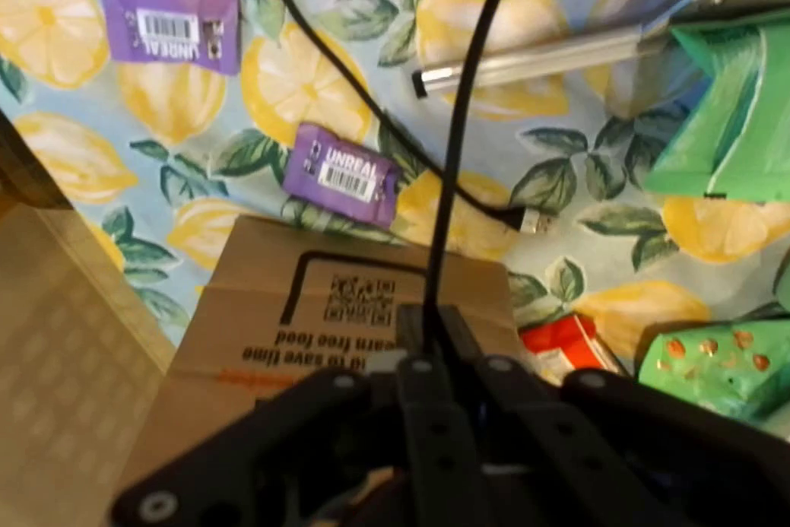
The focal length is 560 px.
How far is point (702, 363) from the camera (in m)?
0.35
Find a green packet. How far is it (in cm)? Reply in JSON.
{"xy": [739, 154], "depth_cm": 25.5}
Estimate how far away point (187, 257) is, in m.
0.40
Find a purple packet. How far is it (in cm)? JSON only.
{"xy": [164, 31], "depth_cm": 29.3}
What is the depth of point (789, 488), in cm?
9.0
